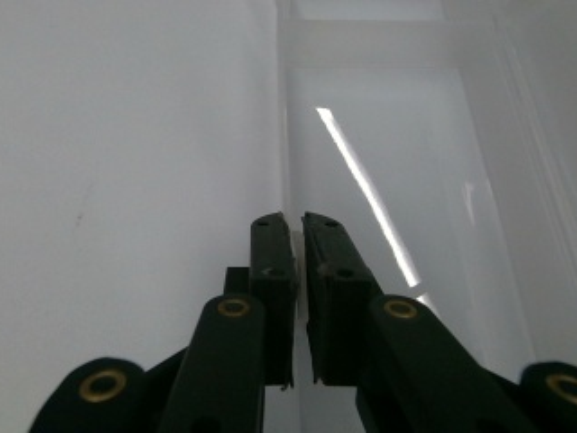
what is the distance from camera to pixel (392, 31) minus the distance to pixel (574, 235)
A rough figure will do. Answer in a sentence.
The depth of pixel (392, 31) minus the depth of pixel (574, 235) comes out to 0.03 metres.

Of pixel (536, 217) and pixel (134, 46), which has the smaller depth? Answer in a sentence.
Between pixel (536, 217) and pixel (134, 46), the one closer to the camera is pixel (536, 217).

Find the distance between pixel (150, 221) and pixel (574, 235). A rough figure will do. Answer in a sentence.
The Euclidean distance from pixel (150, 221) to pixel (574, 235) measures 0.13 metres.

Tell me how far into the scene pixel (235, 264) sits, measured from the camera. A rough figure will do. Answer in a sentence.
Seen from the camera, pixel (235, 264) lies at a depth of 0.12 metres.

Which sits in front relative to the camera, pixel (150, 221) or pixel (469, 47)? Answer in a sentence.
Depth-wise, of pixel (150, 221) and pixel (469, 47), the nearer is pixel (150, 221).

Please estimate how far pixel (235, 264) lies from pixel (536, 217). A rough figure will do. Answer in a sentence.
From pixel (235, 264) to pixel (536, 217) it is 0.09 metres.

